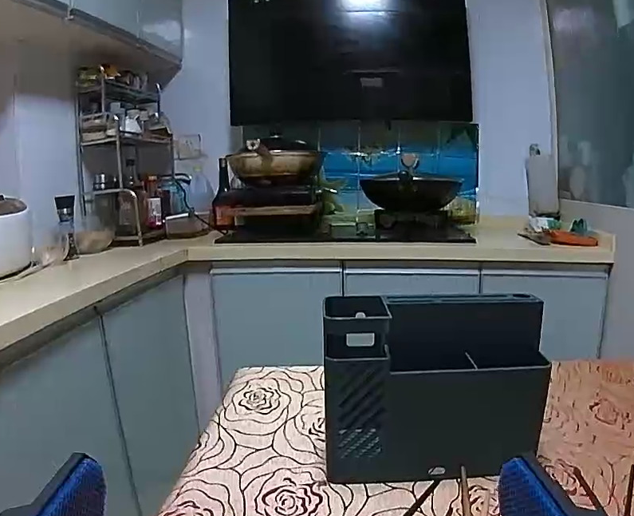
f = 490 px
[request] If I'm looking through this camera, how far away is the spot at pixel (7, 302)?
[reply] 0.77 m
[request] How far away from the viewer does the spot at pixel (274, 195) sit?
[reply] 1.43 m
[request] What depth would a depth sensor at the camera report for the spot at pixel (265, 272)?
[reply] 1.32 m
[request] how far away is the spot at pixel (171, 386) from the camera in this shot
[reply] 1.23 m
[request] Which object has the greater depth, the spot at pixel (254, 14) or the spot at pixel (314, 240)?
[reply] the spot at pixel (254, 14)
